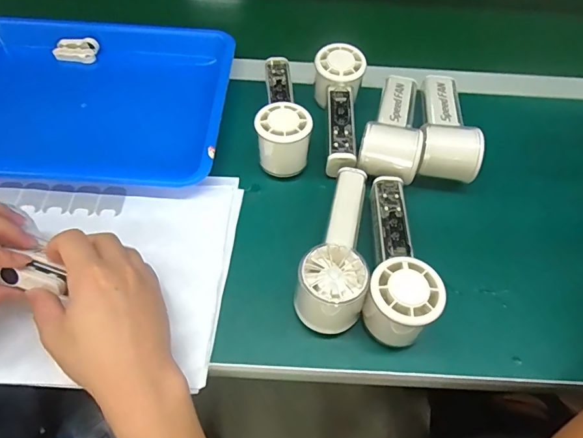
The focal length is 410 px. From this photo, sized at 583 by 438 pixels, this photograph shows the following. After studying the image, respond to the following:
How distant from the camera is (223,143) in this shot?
1.464 feet

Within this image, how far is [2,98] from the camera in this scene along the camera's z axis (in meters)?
0.529

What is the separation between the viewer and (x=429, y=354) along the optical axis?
0.350 m

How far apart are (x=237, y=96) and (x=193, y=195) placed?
152 mm

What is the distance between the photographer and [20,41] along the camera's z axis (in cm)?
52.4

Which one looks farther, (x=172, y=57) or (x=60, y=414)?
(x=172, y=57)

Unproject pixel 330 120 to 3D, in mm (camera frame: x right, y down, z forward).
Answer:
(43, -107, 446)

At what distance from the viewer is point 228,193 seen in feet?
1.401

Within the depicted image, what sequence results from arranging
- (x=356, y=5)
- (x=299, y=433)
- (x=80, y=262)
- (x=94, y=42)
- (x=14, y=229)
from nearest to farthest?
(x=80, y=262) → (x=14, y=229) → (x=94, y=42) → (x=356, y=5) → (x=299, y=433)

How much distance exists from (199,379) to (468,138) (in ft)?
1.102

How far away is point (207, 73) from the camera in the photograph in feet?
1.882

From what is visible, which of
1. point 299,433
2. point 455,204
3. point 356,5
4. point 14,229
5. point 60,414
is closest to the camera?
point 14,229

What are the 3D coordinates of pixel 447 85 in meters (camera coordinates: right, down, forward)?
(0.186, -0.158, 0.481)

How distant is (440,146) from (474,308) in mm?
160

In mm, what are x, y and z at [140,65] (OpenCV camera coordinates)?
(-201, -205, 546)

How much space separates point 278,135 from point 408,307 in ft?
0.660

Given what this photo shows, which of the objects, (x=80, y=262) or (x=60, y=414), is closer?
(x=80, y=262)

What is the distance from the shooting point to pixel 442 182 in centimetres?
43.3

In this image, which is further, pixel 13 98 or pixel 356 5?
pixel 356 5

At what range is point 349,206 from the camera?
1.261 feet

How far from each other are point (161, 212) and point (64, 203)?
0.101 metres

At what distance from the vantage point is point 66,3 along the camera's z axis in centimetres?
76.0

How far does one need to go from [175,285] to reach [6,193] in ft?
0.690
